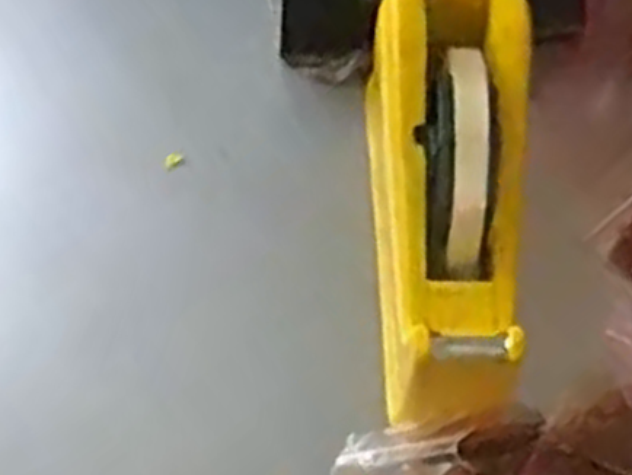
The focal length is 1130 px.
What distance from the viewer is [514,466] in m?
0.507

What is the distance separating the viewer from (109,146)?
2.150 feet

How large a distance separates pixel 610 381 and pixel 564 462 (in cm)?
4.5

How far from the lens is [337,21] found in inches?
23.77

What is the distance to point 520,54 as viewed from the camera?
51.9 centimetres

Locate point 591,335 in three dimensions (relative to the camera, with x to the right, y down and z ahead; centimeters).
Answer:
(13.1, 4.6, 52.6)

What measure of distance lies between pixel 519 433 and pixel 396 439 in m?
0.060

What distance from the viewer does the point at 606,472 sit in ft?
1.647

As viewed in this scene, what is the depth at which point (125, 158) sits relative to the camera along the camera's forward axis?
2.136 feet

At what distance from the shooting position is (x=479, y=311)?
0.491m

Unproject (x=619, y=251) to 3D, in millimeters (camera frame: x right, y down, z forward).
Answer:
(150, 7, 552)

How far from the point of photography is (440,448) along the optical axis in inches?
18.96

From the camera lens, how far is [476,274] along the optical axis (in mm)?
490

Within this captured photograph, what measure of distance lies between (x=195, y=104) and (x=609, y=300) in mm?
254

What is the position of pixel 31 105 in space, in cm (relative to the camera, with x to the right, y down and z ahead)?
(-16.4, -7.5, 67.5)

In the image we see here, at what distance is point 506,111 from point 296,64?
147 millimetres

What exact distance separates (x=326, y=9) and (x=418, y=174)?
14.3 cm
